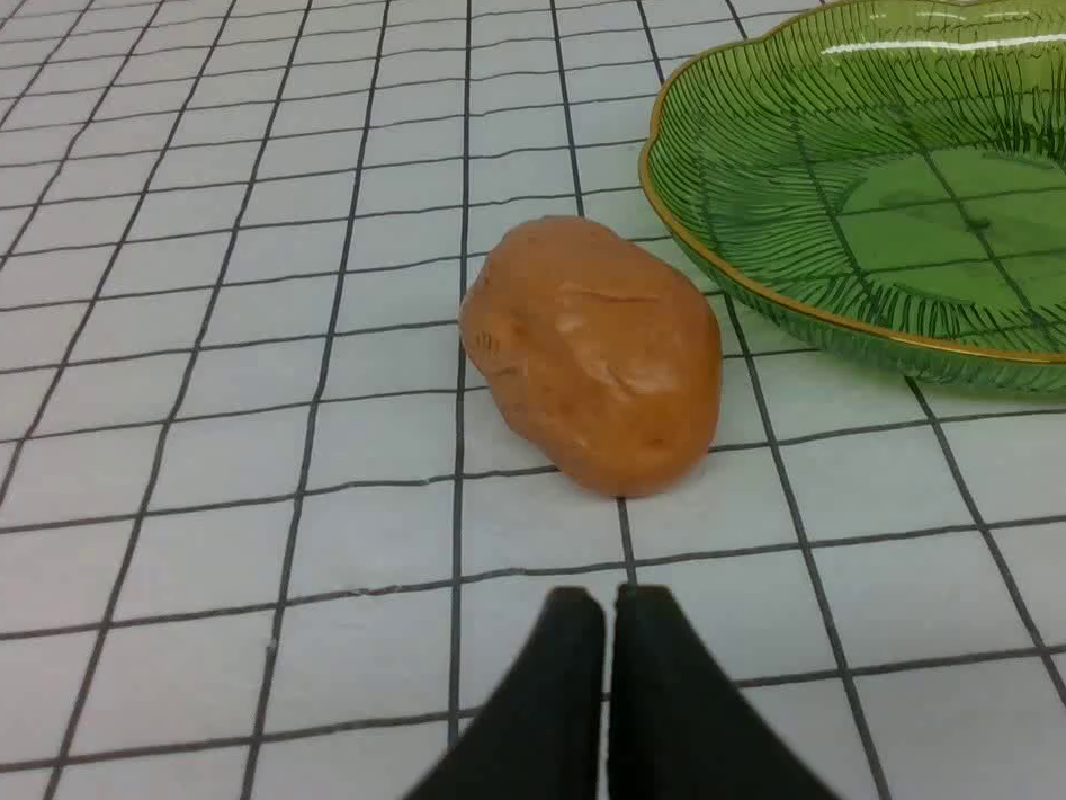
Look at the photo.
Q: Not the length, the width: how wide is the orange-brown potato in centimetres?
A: 8.3
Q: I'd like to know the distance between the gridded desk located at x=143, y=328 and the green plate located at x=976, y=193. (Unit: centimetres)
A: 31.9
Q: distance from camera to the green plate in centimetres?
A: 39.7
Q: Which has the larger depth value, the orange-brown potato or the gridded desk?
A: gridded desk
